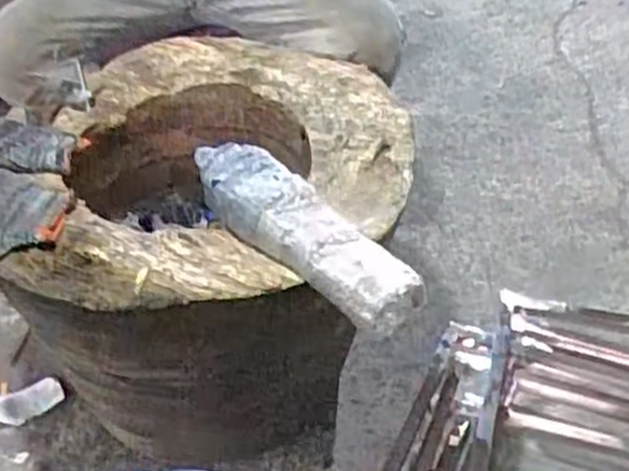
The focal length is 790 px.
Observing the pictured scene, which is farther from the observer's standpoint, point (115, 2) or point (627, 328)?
point (115, 2)

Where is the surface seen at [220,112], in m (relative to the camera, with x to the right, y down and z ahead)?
(-0.134, -0.175, 1.127)

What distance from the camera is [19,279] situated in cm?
80.0

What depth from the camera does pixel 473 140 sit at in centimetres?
164.0

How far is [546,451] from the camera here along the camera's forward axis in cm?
77.6

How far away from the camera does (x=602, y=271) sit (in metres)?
1.29

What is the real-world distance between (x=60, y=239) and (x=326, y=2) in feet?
1.85

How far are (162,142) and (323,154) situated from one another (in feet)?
0.84

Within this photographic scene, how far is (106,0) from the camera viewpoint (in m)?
1.28

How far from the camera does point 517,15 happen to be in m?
2.00

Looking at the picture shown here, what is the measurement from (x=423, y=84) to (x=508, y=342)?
1235mm

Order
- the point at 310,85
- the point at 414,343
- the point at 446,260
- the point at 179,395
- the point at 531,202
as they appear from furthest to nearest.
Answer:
the point at 531,202 > the point at 446,260 > the point at 414,343 > the point at 310,85 > the point at 179,395

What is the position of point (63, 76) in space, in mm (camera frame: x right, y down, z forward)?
(-355, -224, 1117)

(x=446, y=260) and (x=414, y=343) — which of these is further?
(x=446, y=260)

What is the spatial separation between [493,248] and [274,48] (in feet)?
1.68

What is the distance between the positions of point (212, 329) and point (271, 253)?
0.325 feet

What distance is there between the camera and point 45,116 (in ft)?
3.57

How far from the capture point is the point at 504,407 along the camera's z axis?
2.596 ft

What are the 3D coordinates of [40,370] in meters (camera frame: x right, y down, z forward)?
(-0.429, 0.211, 1.238)

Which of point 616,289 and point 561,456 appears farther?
point 616,289

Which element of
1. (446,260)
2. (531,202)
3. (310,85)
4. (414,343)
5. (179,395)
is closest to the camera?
(179,395)

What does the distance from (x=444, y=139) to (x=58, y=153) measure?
881 millimetres

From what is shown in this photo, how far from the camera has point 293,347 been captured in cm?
80.3
